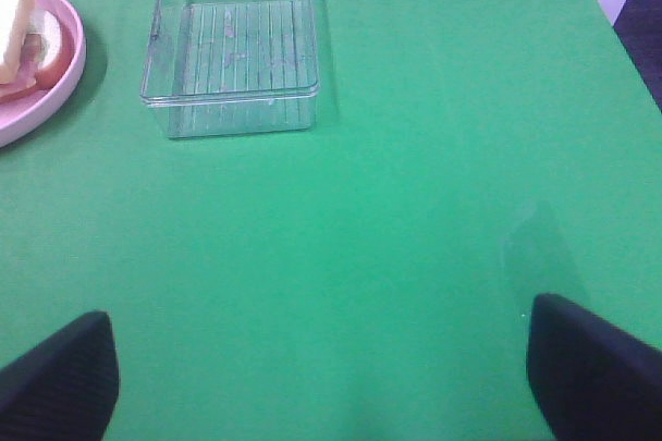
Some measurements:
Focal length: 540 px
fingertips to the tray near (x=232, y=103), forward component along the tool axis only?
30.7 cm.
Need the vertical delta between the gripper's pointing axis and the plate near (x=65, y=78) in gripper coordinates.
Offset is 0.6 cm up.
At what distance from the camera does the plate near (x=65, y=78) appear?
Depth: 44.0 cm.
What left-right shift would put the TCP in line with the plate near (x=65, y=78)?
From here, 19.2 cm to the left.
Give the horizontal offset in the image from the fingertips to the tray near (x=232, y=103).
5.5 cm to the left, more or less.
